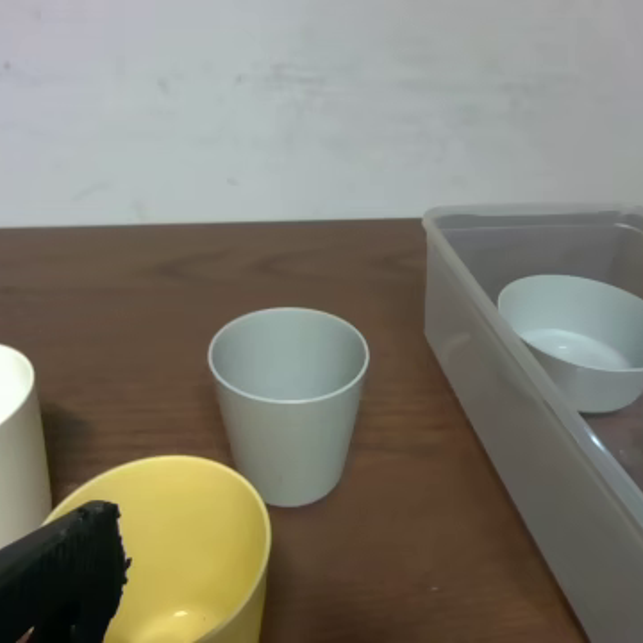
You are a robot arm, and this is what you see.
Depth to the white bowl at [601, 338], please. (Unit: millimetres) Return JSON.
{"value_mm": 424}
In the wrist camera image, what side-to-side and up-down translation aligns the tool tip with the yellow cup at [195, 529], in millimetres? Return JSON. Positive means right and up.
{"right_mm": -77, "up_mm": -105}
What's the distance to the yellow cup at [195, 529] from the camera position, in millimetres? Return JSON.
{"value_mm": 233}
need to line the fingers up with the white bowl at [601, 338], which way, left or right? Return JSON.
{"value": "right"}
